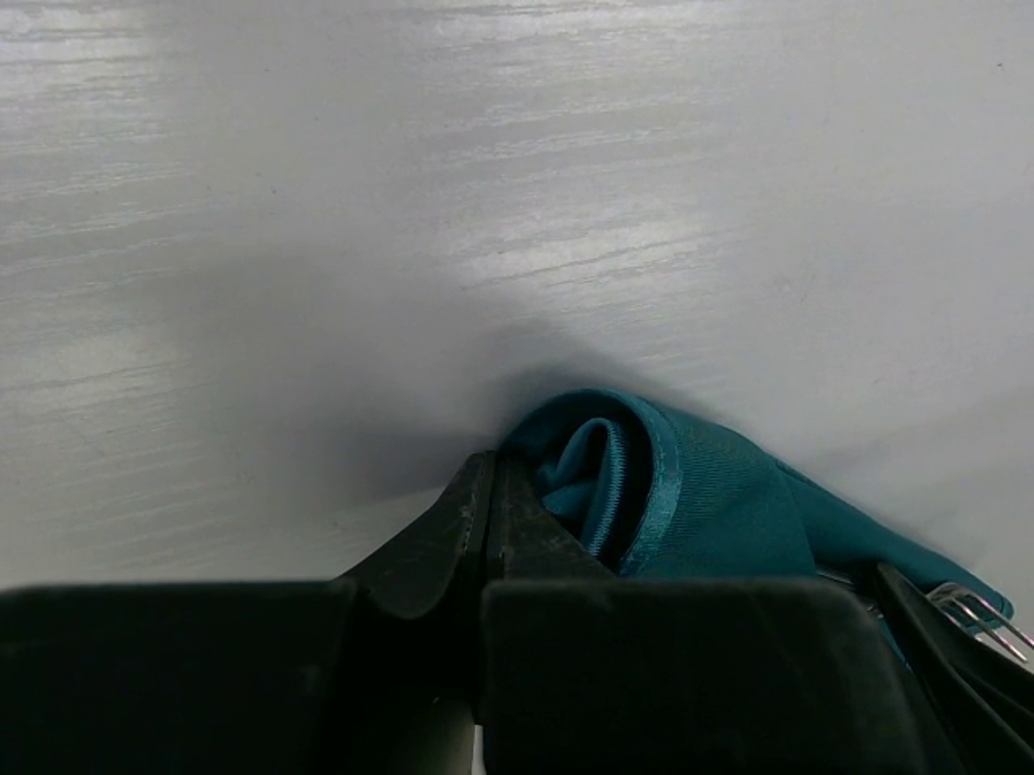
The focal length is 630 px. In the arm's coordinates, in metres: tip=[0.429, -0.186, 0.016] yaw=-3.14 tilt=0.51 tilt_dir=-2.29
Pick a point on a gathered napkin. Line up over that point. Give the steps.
Gathered napkin: at (666, 493)
Going straight down, the gripper lands at: (493, 458)
Gap right in the picture ~ 0.033 m
Gap up in the picture ~ -0.001 m
Picture right, in the arm's axes = (cos(yaw), sin(yaw)) = (cos(-3.14), sin(-3.14)) = (-1.000, -0.002)
Picture up, in the arm's axes = (-sin(yaw), cos(yaw)) = (0.002, -1.000)
Move = gap right * picture right + gap up * picture up = 0.033 * (-1.000, -0.002) + (-0.001) * (0.002, -1.000) = (-0.033, 0.001) m
New position = tip + move = (0.429, -0.186) + (-0.033, 0.001) = (0.396, -0.185) m
Distance to move = sqrt((-0.033)**2 + 0.001**2) = 0.033 m
Lined up before the move (within 0.02 m)? 0.033 >= 0.02, so no
